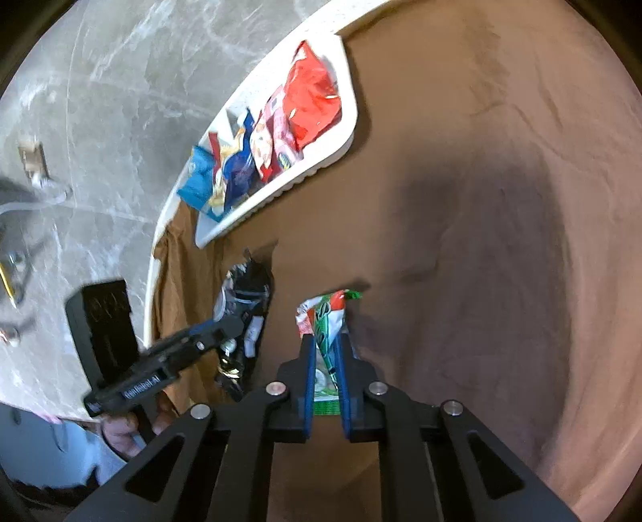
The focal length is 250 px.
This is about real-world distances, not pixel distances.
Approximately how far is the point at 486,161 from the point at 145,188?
0.64m

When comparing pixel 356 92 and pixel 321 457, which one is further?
pixel 356 92

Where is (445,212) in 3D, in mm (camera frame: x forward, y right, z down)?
(114, 65, -34)

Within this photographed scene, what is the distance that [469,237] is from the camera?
10.3cm

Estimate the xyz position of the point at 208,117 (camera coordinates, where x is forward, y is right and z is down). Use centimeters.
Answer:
(30.5, -18.3, -25.7)

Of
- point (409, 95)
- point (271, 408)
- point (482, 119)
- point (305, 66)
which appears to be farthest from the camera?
point (305, 66)

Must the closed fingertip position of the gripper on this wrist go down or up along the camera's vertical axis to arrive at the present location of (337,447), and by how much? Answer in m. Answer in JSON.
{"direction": "down", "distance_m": 0.080}

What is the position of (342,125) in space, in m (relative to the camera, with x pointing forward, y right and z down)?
(0.135, 0.014, -0.096)

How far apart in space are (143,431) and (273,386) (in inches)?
7.05

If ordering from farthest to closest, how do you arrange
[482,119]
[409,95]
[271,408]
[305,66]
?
[305,66]
[409,95]
[482,119]
[271,408]

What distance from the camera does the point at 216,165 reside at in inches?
10.80

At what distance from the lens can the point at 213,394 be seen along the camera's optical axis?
11.49 inches

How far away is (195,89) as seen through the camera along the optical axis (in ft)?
0.80

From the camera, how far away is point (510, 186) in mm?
87

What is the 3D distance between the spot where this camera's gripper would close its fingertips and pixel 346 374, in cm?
4.0

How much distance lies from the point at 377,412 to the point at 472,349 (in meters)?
0.06

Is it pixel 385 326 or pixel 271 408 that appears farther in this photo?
pixel 385 326

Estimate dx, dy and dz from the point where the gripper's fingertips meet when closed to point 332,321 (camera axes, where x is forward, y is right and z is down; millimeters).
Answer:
(-14, 4, -16)

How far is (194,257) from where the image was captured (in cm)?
39.6

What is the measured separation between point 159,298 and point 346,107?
0.63 m

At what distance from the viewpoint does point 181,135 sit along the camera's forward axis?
33.0 centimetres

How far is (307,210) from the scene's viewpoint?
0.19 meters

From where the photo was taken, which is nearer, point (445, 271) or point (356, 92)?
point (445, 271)

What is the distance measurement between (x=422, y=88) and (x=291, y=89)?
0.11m

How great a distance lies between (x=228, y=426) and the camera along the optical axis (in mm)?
63

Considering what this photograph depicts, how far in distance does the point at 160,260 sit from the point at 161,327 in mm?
186

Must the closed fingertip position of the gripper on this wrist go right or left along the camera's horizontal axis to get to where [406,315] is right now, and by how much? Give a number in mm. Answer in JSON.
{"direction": "right", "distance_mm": 44}
